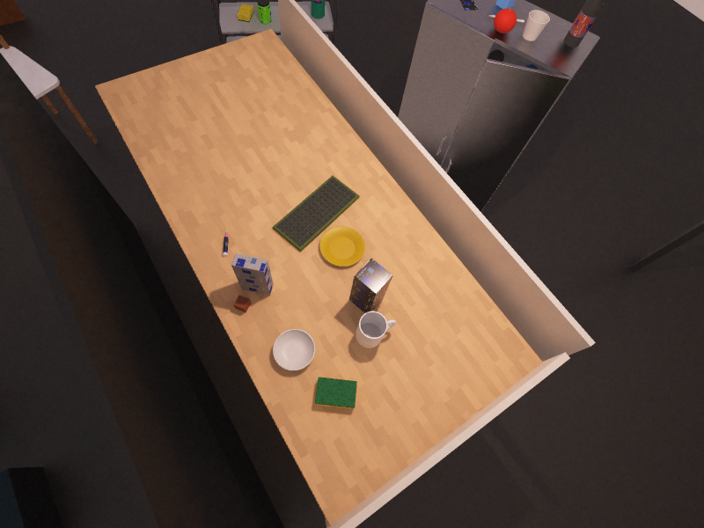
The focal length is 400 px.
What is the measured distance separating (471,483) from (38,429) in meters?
1.99

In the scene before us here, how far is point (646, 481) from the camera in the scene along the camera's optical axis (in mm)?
1945

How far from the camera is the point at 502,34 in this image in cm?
151.1

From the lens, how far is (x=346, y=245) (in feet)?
4.45

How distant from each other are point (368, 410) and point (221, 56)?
1522mm

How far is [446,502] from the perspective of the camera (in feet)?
6.03

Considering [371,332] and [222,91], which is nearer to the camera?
[371,332]

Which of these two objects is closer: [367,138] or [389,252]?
[389,252]

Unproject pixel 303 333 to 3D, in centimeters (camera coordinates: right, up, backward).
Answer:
(-14.5, -20.7, -119.6)

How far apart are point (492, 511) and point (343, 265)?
1407 millimetres

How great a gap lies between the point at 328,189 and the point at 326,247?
230 millimetres

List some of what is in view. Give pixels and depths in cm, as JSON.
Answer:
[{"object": "bowl", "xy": [294, 349], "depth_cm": 119.2}, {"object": "box", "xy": [370, 286], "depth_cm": 110.0}, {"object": "plate", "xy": [342, 245], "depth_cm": 135.5}]

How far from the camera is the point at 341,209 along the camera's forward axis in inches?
55.28

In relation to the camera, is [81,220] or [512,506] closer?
[81,220]

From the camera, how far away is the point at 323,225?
53.96 inches

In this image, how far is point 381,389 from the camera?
45.97 inches

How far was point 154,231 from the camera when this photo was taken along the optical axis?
2303mm

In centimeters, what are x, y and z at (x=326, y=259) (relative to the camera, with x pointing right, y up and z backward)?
(-8.1, 1.6, -131.2)
